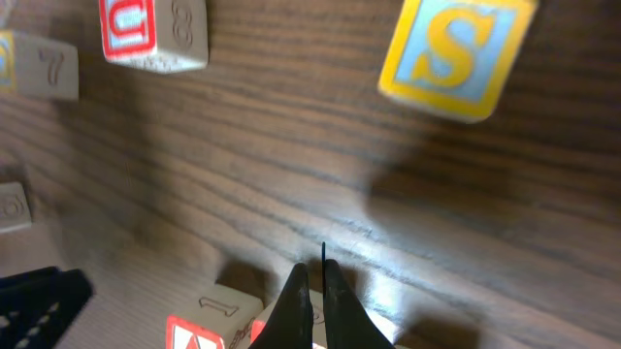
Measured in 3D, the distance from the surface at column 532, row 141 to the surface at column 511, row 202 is 0.021m.
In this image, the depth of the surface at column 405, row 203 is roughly 0.117m.
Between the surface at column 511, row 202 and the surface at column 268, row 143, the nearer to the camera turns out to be the surface at column 511, row 202.
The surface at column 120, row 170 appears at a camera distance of 0.175m.
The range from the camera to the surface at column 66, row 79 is 0.175m.
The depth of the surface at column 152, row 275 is 0.175m.
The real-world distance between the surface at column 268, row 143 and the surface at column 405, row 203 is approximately 0.062m.
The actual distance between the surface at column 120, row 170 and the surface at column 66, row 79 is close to 0.059m.
